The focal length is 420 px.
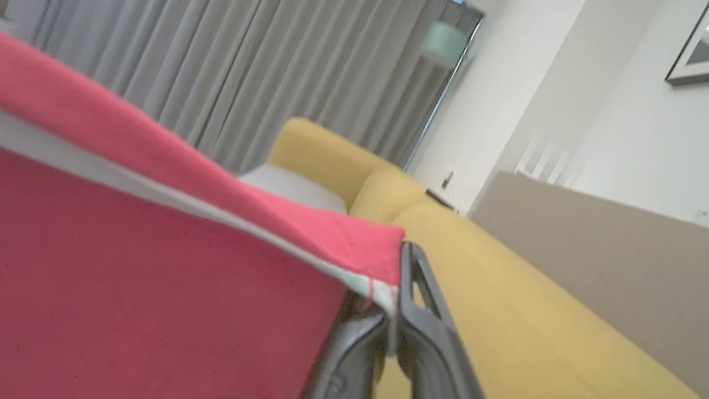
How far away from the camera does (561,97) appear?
5.170 ft

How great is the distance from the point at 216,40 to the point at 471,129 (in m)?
2.138

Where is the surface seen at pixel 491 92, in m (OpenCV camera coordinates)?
(0.709, -0.554, 2.158)

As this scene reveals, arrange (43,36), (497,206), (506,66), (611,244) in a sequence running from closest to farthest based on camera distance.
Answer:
(611,244) → (497,206) → (506,66) → (43,36)

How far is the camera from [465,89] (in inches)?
108.12

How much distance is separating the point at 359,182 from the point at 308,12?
4.993ft

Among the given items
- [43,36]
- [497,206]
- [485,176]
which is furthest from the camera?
[43,36]

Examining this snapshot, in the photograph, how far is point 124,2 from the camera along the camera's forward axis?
10.564ft

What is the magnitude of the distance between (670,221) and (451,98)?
2418mm

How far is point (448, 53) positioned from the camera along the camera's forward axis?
283.8 centimetres

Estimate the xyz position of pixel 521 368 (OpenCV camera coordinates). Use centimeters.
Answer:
(18.7, 18.9, 44.7)

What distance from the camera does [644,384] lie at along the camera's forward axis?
399 millimetres

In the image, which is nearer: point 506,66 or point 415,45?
point 506,66

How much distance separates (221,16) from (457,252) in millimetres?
3067

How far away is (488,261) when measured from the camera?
0.755 meters

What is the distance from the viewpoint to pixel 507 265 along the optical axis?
74.2 cm

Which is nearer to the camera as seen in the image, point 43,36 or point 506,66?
point 506,66

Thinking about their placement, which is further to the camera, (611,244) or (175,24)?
(175,24)

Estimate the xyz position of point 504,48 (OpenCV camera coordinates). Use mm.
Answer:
(836, -840, 2316)

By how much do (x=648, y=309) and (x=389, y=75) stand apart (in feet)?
9.709

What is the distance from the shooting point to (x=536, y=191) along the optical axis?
49.05 inches

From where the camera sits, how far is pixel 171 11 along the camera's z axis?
127.76 inches

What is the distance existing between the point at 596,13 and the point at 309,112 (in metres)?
2.243
